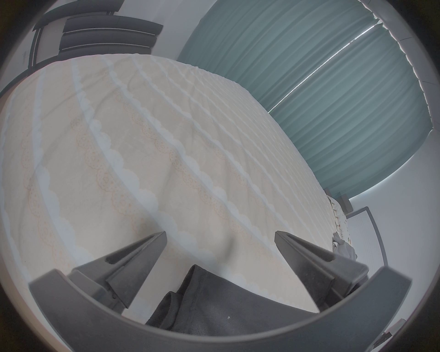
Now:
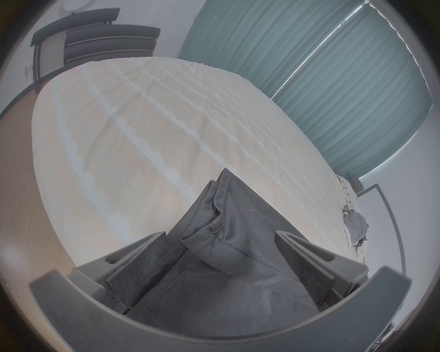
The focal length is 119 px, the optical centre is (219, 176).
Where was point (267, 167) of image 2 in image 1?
[262, 227]
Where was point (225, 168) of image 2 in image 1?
[196, 263]
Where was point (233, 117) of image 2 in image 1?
[223, 147]
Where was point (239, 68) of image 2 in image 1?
[239, 76]
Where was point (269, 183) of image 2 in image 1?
[262, 254]
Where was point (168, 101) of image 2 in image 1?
[120, 126]
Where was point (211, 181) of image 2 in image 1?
[171, 291]
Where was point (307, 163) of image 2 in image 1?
[304, 195]
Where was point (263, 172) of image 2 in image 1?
[256, 240]
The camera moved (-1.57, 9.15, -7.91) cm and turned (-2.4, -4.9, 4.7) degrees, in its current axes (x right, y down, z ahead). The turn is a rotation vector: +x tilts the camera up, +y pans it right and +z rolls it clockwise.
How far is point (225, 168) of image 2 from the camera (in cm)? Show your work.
Same point in image 1: (196, 263)
Lens distortion: too large to triangulate
Depth ≈ 18.1 cm
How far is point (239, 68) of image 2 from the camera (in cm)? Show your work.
Same point in image 1: (239, 76)
Lens distortion: too large to triangulate
Depth ≈ 120.3 cm
